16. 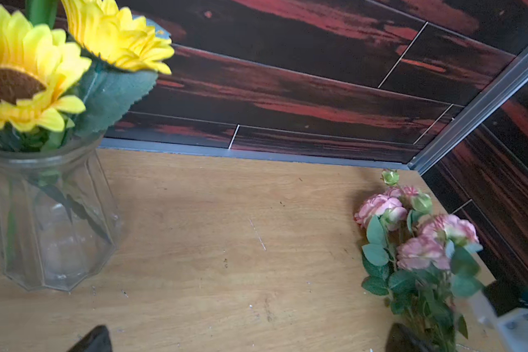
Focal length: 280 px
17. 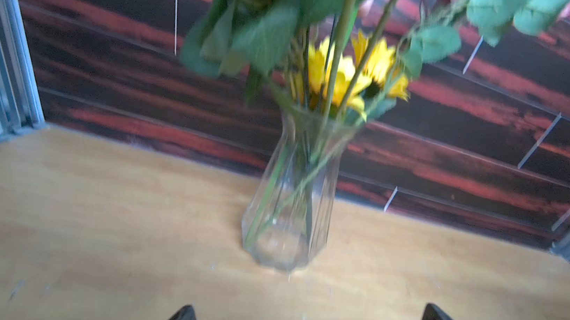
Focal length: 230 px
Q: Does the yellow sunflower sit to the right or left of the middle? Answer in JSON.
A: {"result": "right"}
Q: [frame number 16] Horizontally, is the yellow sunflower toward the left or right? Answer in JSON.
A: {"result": "left"}
